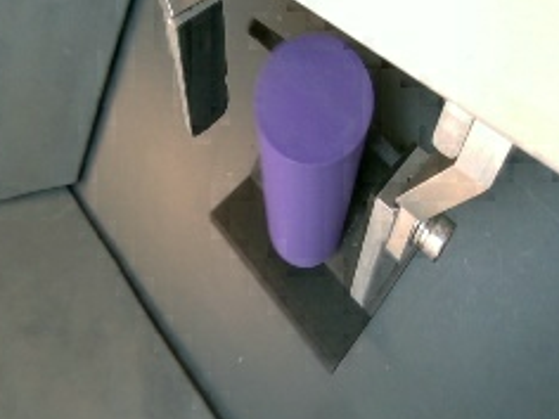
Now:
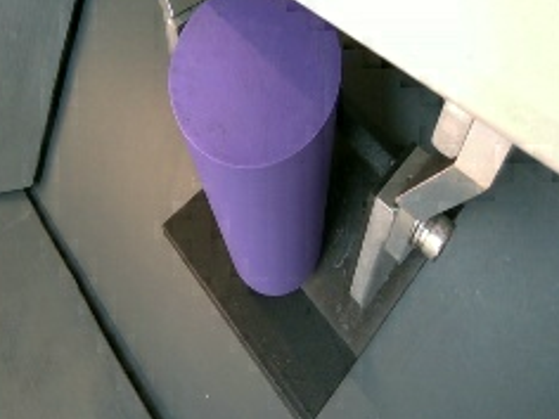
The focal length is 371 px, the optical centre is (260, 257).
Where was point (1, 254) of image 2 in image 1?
[49, 243]
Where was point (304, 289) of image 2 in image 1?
[327, 264]
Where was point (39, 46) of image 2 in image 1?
[88, 60]
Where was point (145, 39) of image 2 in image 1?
hidden
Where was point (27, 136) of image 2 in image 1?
[73, 138]
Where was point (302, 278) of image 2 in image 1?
[328, 254]
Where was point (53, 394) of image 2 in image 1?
[103, 362]
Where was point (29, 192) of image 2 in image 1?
[72, 188]
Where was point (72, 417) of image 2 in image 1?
[121, 382]
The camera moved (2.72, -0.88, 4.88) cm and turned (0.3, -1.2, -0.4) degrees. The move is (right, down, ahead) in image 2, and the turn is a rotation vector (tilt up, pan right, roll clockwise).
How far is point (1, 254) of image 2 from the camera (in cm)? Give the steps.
In image 1: (49, 243)
Lens distortion: small
Corrected for the turn = (49, 243) rotated by (-0.3, 1.2, 0.4) degrees = (59, 244)
Parallax in x = 59 - 1 = 58 px
Pixels from centre = 59 - 260 = -201 px
Depth = (focal length * move right - pixels from centre * move ahead) / parallax = (371 * 2.72 - (-201) * 4.88) / 58 = (1009.12 - (-980.88)) / 58 = 1990 / 58 = 34.3 cm
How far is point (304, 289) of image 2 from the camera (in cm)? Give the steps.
In image 1: (327, 264)
Lens distortion: small, but non-square pixels can throw off triangulation
Depth ≈ 20.9 cm
